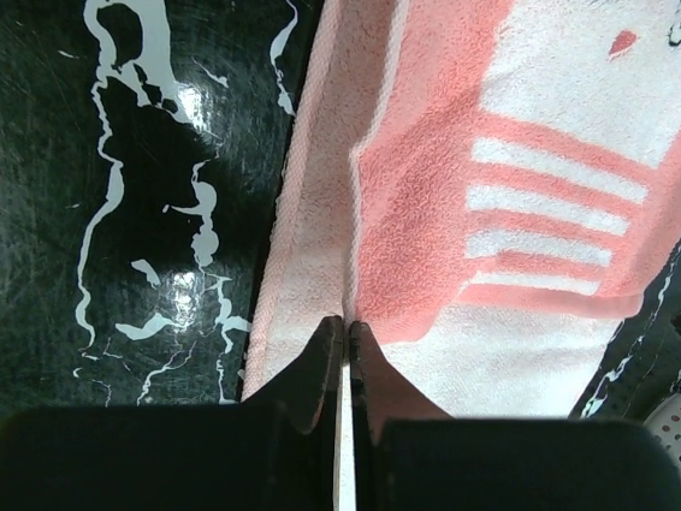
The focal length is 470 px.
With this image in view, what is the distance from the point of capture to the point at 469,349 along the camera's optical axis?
233 mm

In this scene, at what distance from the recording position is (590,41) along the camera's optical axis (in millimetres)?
174

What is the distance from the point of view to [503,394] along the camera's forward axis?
267 mm

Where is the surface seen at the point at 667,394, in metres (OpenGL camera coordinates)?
(0.286, -0.122, -0.395)

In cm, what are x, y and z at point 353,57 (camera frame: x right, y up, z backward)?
(0.4, 6.1, -14.6)

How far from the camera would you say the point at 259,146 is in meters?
0.148

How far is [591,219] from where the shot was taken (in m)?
0.225

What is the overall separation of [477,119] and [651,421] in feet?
1.191

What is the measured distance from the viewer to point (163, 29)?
0.406ft

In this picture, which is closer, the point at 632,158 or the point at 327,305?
the point at 327,305

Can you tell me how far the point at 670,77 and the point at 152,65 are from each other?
20.7 cm

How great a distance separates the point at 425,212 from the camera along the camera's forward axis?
0.177 meters

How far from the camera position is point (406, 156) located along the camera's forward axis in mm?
165

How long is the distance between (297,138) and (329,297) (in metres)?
0.062

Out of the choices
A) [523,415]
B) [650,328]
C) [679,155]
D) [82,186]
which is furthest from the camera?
[650,328]

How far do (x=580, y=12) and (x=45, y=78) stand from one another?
0.170 metres

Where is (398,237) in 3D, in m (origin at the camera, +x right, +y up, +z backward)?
(0.022, 0.007, -0.176)

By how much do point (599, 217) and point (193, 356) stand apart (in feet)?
0.649

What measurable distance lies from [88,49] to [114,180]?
0.034 meters

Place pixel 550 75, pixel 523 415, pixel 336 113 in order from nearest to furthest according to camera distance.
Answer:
pixel 336 113 → pixel 550 75 → pixel 523 415

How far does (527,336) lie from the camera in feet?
0.816

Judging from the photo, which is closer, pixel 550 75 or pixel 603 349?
pixel 550 75

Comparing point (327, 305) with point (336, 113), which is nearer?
point (336, 113)
